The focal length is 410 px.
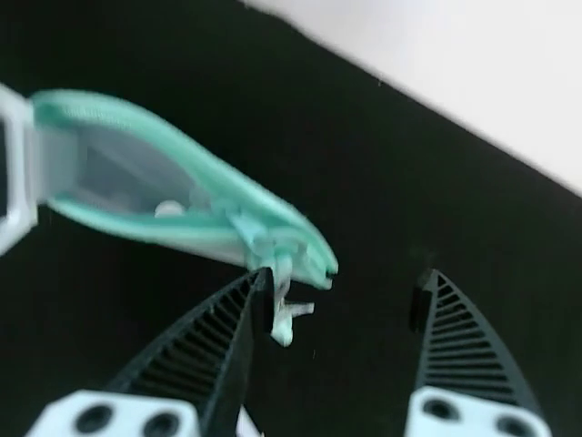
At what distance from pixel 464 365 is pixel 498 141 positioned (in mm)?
400

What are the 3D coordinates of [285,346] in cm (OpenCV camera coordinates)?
(-0.1, 11.0, 33.9)

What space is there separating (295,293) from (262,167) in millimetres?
129

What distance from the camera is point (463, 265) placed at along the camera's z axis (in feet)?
1.248

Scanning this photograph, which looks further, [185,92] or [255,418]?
[185,92]

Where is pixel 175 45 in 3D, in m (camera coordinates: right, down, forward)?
(-0.125, -0.187, 0.464)

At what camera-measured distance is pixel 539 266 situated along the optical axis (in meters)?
0.388

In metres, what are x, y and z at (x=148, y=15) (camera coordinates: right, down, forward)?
(-0.158, -0.225, 0.474)

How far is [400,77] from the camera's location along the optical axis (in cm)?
43.6

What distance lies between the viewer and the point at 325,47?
0.465 meters

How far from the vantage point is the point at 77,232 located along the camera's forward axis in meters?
0.355

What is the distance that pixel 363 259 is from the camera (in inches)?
14.74

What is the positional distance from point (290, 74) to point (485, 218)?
0.824 feet

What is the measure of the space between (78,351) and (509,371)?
323mm

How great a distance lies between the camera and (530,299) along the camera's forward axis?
0.375 metres

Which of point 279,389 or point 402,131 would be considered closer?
point 279,389

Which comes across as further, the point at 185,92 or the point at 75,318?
the point at 185,92

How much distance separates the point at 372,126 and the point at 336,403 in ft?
0.882

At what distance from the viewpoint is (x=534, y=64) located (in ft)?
1.125

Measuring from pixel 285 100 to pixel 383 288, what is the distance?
0.219 meters

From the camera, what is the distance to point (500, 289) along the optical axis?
0.375 m
